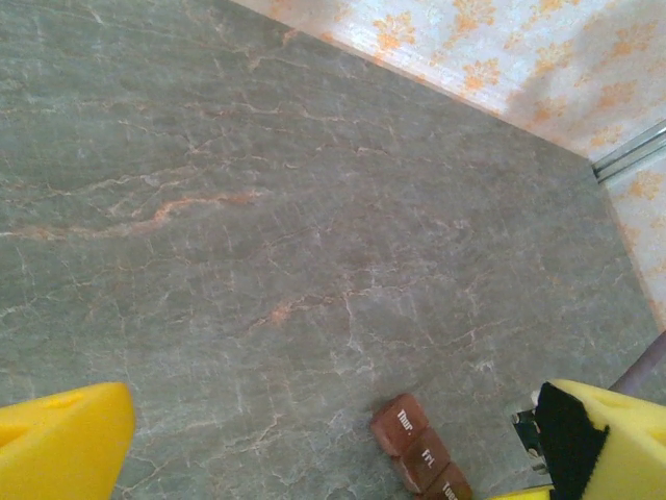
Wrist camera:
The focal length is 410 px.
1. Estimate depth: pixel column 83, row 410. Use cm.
The depth is 7.8 centimetres.
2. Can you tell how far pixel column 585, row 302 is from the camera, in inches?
It's roughly 20.0 inches from the lens.
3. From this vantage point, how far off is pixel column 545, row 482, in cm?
Somewhere near 35.5 centimetres.
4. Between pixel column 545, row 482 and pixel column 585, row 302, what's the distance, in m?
I'd say 0.243 metres.
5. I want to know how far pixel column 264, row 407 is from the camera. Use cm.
It's about 27.4 centimetres away.
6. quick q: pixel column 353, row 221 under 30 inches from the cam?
Yes.
